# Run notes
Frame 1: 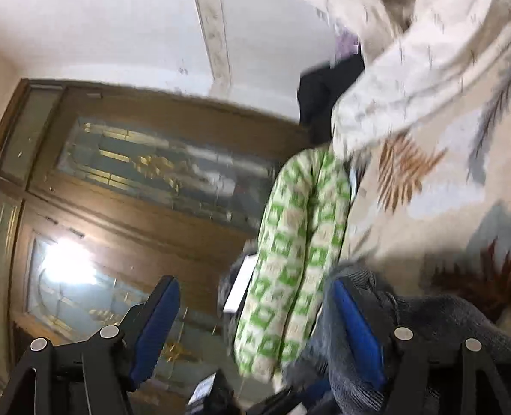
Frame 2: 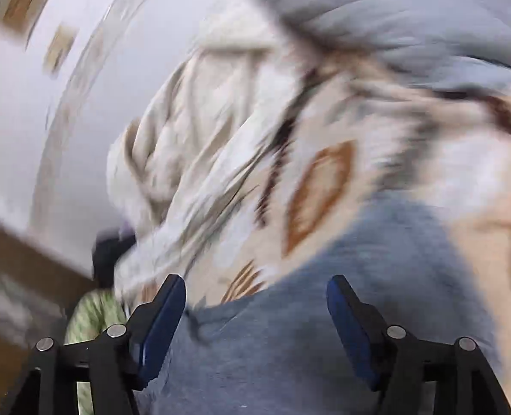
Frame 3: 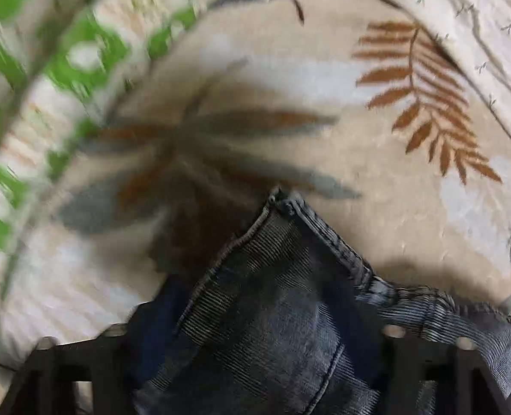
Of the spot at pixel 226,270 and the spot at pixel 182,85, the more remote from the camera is the spot at pixel 182,85.
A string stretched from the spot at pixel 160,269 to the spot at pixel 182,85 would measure 0.105 metres.
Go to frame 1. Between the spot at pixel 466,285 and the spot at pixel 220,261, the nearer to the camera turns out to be the spot at pixel 466,285.
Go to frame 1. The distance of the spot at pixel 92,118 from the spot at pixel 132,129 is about 0.293 metres.
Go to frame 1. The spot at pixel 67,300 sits 1.077 metres from the camera.
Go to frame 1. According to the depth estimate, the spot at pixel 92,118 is 1.205 metres from the camera.
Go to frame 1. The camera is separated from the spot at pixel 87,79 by 1.189 metres.
